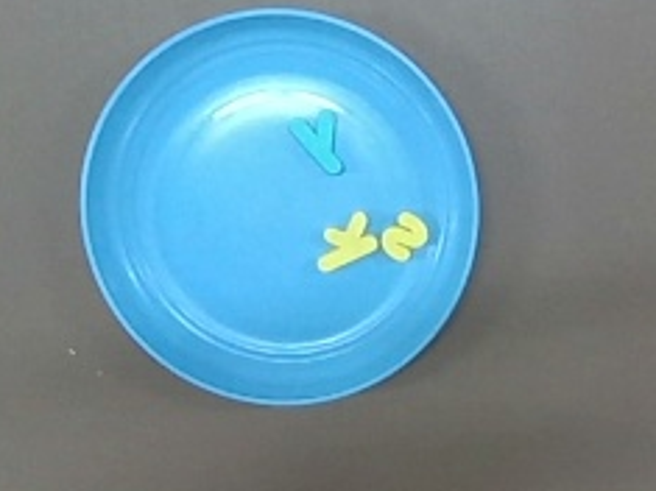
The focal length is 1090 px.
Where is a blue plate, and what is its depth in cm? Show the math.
Pixel: (277, 177)
Opposite edges: (82, 206), (478, 206)
Span in the image = 478 - 82 = 396 px
True span ≈ 19.8 cm
Depth = focal length · true span / span in the image = 1090 · 19.8 / 396 = 54.5 cm
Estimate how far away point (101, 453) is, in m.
0.588
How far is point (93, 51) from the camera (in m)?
0.541
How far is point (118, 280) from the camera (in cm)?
55.0
